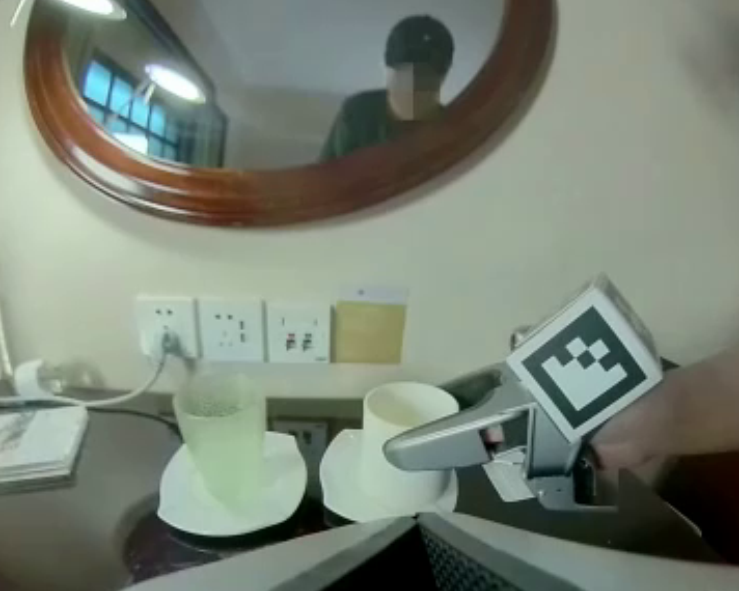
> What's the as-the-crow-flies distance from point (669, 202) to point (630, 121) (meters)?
0.190 m
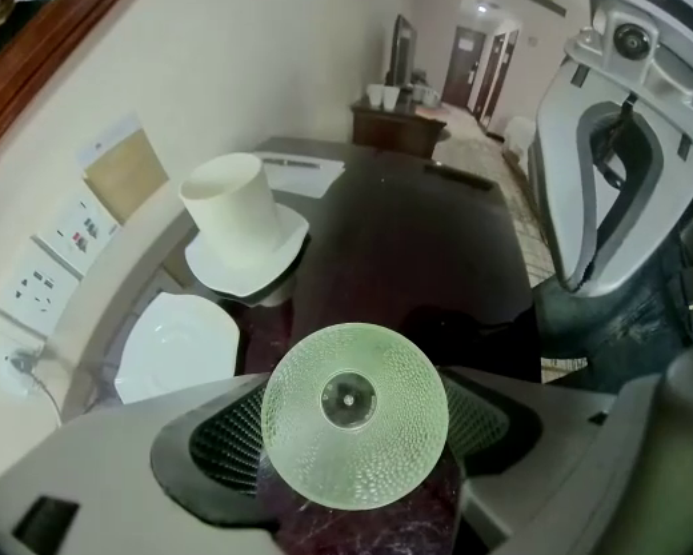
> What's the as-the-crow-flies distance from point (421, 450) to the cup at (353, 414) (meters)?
0.042 m
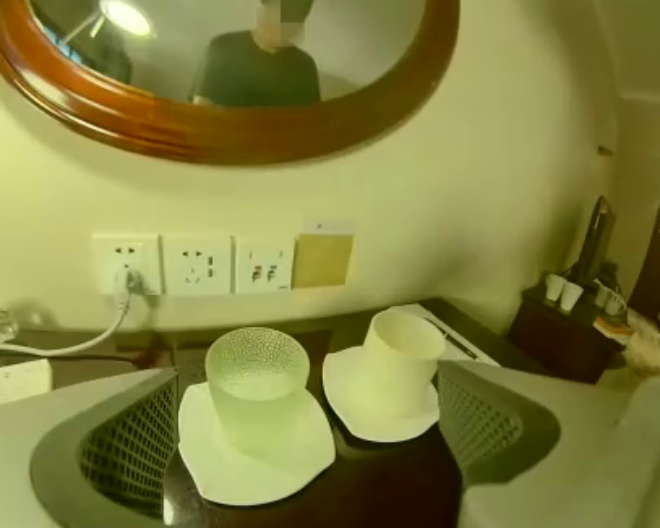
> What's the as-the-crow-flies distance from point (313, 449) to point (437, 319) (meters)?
0.367 m
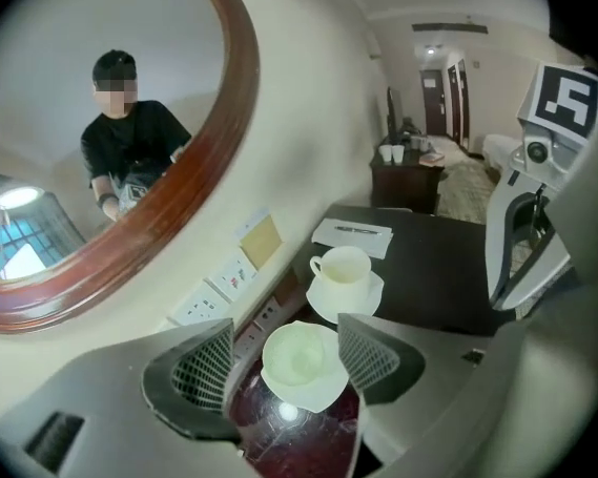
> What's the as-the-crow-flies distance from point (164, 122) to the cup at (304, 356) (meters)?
0.428 m
